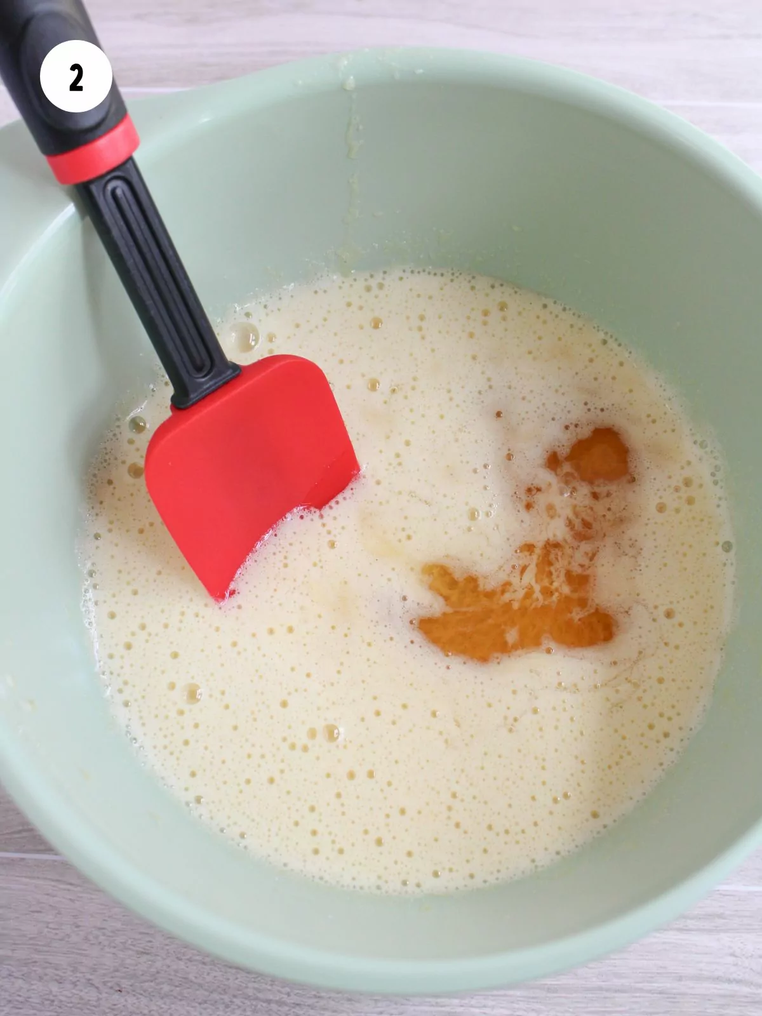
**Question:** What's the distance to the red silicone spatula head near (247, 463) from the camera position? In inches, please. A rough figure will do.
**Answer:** 16 in

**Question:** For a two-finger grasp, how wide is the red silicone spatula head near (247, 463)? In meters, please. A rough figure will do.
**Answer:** 0.07 m

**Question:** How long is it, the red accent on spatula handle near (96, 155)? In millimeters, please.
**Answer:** 23 mm

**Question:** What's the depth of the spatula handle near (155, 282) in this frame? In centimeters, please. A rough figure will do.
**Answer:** 36 cm

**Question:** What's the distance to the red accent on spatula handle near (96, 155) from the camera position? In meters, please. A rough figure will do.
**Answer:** 0.34 m

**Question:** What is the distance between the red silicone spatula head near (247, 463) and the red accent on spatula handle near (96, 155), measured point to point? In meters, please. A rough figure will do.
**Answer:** 0.10 m

